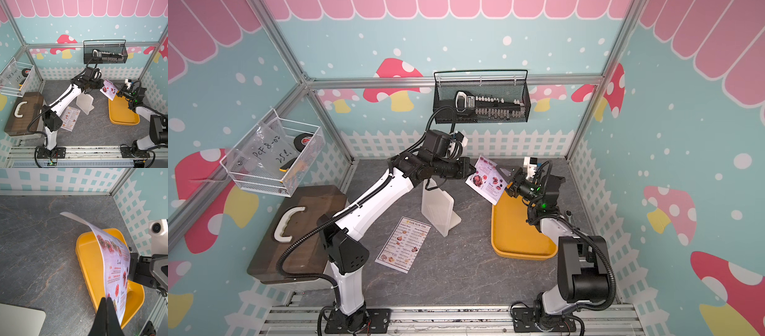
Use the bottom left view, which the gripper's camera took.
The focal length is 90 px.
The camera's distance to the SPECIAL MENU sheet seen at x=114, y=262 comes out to 101 mm.
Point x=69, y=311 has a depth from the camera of 344 mm.
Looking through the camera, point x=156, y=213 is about 435 mm away.
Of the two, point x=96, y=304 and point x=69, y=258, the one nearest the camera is point x=96, y=304.
